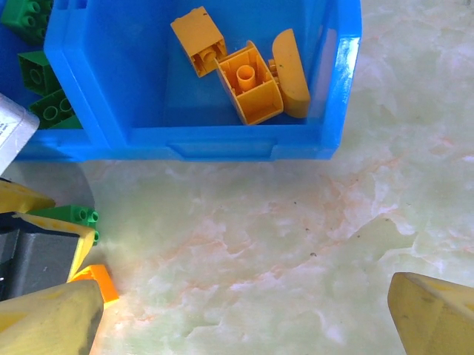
> Please give the three-axis offset from the jaws to the green brick at pixel (27, 18). I need it in cm. Roughly is fine.
left 20cm, up 10cm, forward 23cm
> Work out how much the end effector should move sideways and vertically to point at the blue tray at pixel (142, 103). I need it in cm. Roughly is fine.
left 7cm, up 3cm
> If the gripper moves 7cm in the direction it points, is it still short of the blue tray, or not? (yes/no)
yes
> Gripper needs to face the orange lego at pixel (201, 40). What's the shift across and up/down? I need it in cm. Roughly is fine.
left 3cm, up 8cm
> Would the hand remain short of the orange lego at pixel (201, 40) following a 8cm forward move along its axis? (yes/no)
yes
